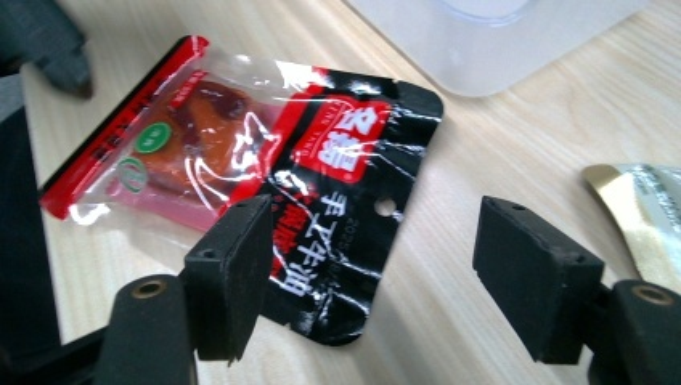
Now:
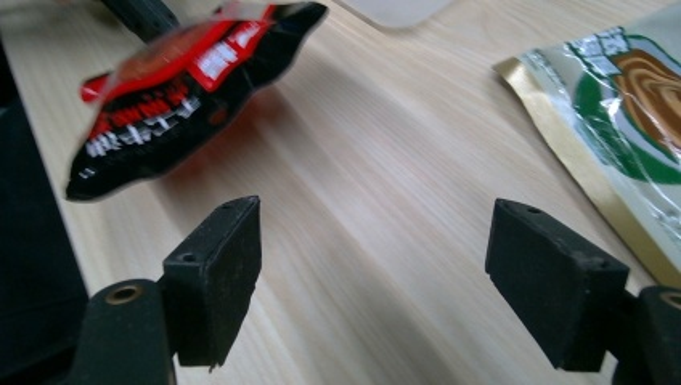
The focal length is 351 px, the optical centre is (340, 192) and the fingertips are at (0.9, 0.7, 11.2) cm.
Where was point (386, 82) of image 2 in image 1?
[446, 166]
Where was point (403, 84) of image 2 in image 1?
[467, 171]
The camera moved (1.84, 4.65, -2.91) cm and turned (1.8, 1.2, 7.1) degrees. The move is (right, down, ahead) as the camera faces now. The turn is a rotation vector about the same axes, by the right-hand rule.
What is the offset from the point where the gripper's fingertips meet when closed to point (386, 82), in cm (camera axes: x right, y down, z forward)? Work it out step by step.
In image 1: (446, 166)
Lens distortion: small
With the camera's turn undone = (446, 166) rotated by (-1.8, -1.2, -7.1) degrees = (434, 165)
Disparity in y = 165 − 82 = 83 px
Pixels from centre = 165 − 192 = -27 px
Depth = (focal length × move down − pixels from centre × move ahead) / disparity = (351 × 4.65 − (-27) × (-2.91)) / 83 = (1632.15 − 78.57) / 83 = 1553.58 / 83 = 18.7 cm
Right of the camera = (x − centre x) × depth / focal length = (386 − 340) × 18.7 / 351 = 2.5 cm
Down from the camera = (y − centre y) × depth / focal length = (82 − 192) × 18.7 / 351 = -5.9 cm
From the fingertips = (right, down, depth) − fingertips = (2.5, -5.9, 18.7) − (0.9, 0.7, 11.2) = (1.6, -6.6, 7.5) cm
Between the fingers? no
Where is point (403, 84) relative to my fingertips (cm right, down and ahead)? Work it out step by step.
In image 1: (467, 171)
Lens distortion: small
With the camera's turn undone = (467, 171) rotated by (-1.8, -1.2, -7.1) degrees = (456, 167)
Disparity in y = 167 − 84 = 83 px
Pixels from centre = 167 − 192 = -25 px
Depth = (focal length × move down − pixels from centre × move ahead) / disparity = (351 × 4.65 − (-25) × (-2.91)) / 83 = (1632.15 − 72.75) / 83 = 1559.4 / 83 = 18.8 cm
Right of the camera = (x − centre x) × depth / focal length = (403 − 340) × 18.8 / 351 = 3.4 cm
Down from the camera = (y − centre y) × depth / focal length = (84 − 192) × 18.8 / 351 = -5.8 cm
From the fingertips = (right, down, depth) − fingertips = (3.4, -5.8, 18.8) − (0.9, 0.7, 11.2) = (2.5, -6.5, 7.6) cm
Between the fingers? no
